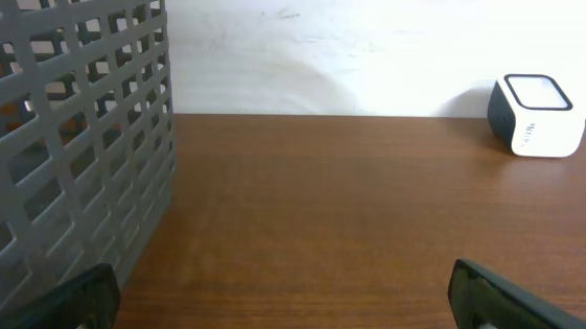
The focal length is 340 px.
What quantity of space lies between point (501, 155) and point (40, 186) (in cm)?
54.9

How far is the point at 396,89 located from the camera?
1.982ft

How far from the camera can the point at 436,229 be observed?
1.204 feet

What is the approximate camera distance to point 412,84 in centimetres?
59.8

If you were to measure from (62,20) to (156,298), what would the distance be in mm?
225

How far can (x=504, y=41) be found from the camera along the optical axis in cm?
55.5

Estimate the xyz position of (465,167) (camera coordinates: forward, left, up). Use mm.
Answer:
(473, -239, -4)

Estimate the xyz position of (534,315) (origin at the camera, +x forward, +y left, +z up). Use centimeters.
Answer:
(6.5, -4.6, -2.9)

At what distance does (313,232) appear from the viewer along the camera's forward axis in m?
0.36

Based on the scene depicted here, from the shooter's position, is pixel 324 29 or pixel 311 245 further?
pixel 324 29

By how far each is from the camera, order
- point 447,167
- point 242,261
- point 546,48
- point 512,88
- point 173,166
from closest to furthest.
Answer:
point 242,261, point 173,166, point 447,167, point 512,88, point 546,48

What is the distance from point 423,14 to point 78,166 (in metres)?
0.53

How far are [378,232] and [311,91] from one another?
1.082 feet

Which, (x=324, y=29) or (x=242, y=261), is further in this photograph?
(x=324, y=29)

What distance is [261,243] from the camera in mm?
349

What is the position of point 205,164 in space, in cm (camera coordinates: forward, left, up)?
(48.4, 12.6, 0.0)

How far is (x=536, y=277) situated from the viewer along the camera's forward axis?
0.31 metres

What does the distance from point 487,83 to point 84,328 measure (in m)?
0.67

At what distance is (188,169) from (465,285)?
1.403 ft

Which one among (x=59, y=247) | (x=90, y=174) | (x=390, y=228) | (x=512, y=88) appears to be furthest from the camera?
(x=512, y=88)

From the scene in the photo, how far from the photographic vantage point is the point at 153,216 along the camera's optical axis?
13.40 inches

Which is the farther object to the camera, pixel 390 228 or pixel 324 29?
pixel 324 29

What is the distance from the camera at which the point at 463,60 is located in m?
0.57
